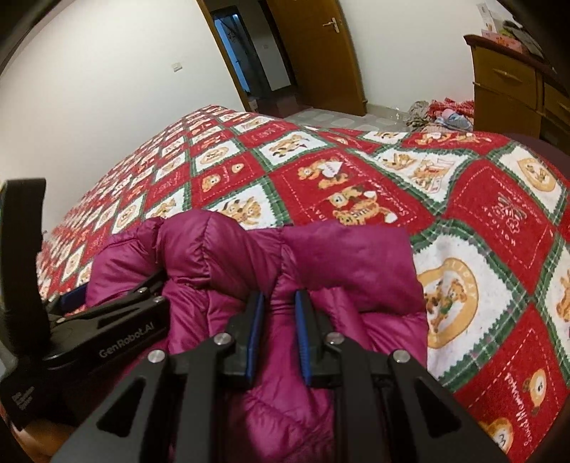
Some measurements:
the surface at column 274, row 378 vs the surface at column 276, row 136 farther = The surface at column 276, row 136.
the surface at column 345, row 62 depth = 130.1cm.
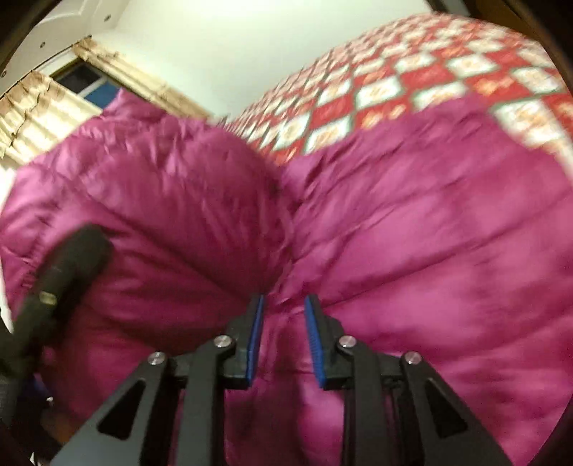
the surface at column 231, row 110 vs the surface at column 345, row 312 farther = The surface at column 231, row 110.
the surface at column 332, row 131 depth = 27.9cm.
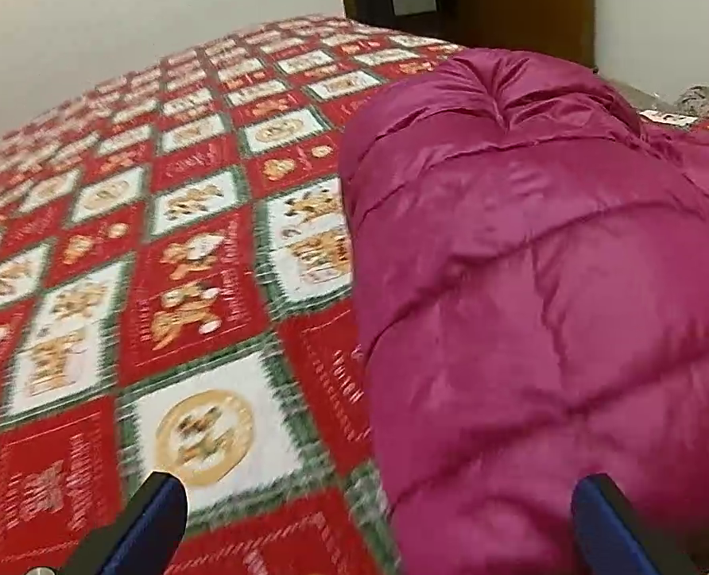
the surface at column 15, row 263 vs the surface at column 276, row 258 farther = The surface at column 15, row 263.
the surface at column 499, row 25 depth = 250.3cm.
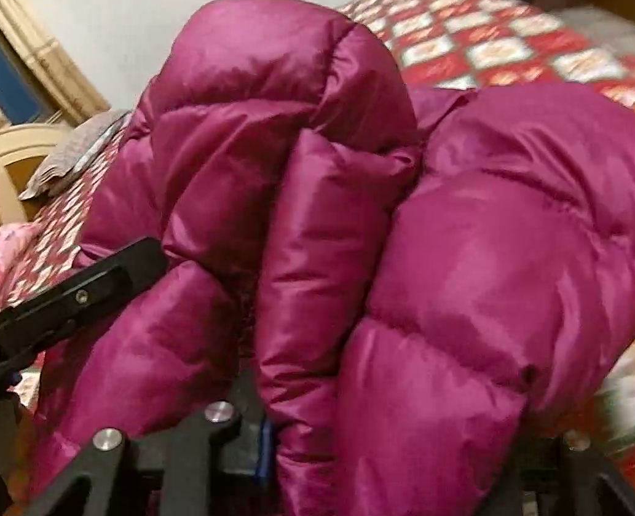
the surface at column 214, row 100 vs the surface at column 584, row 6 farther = The surface at column 584, row 6.
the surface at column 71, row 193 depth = 115.5cm.
